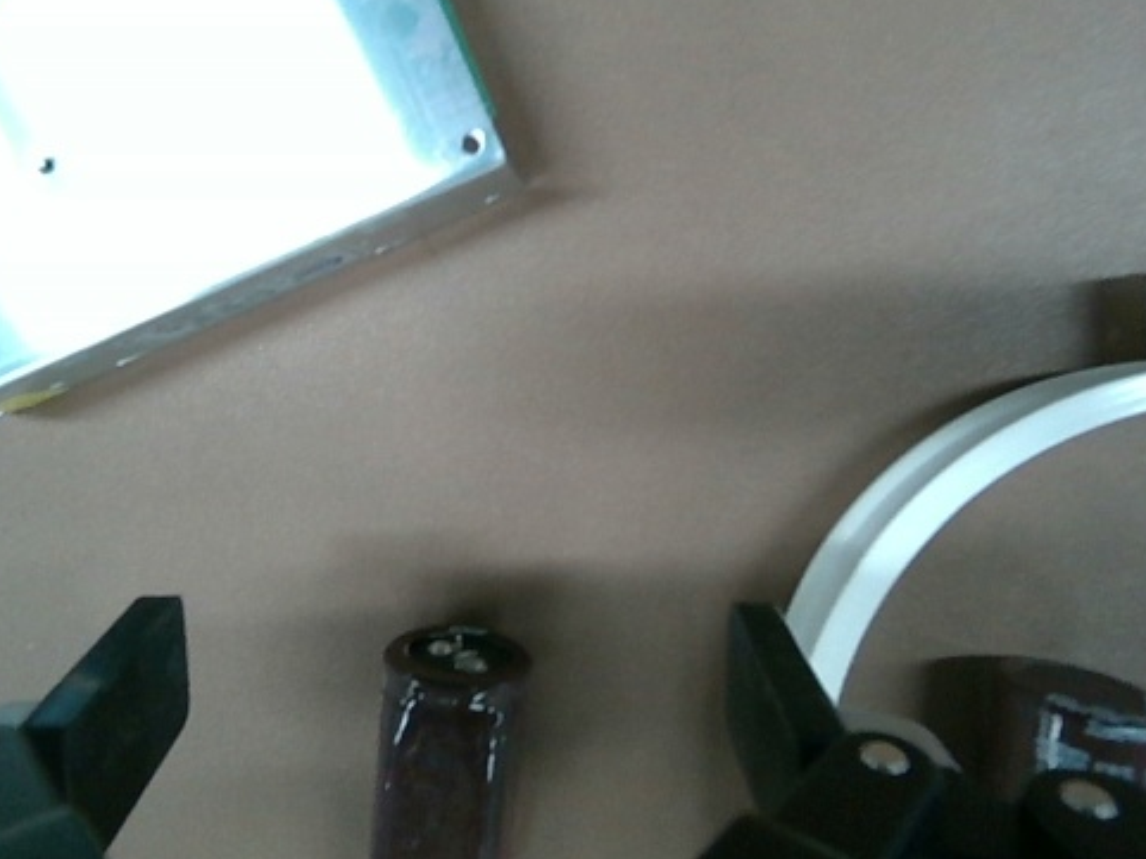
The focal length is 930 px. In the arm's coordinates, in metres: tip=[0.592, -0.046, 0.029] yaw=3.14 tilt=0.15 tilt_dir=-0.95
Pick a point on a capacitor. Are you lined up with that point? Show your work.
Capacitor: at (445, 741)
Spot straight below the gripper: (482, 593)
Offset right in the image ≈ -0.004 m
Offset up in the image ≈ -0.021 m
Image right, in the arm's axes = (cos(yaw), sin(yaw)) = (cos(3.14), sin(3.14)) = (-1.000, 0.002)
Image up, in the arm's axes = (-sin(yaw), cos(yaw)) = (-0.002, -1.000)
Move = offset right * image right + offset up * image up = -0.004 * (-1.000, 0.002) + (-0.021) * (-0.002, -1.000) = (0.004, 0.021) m
Target = tip + move = (0.592, -0.046) + (0.004, 0.021) = (0.596, -0.025) m
Distance to move = sqrt(0.004^2 + 0.021^2) = 0.021 m
Lined up (within 0.02 m)? 0.021 >= 0.02, so no
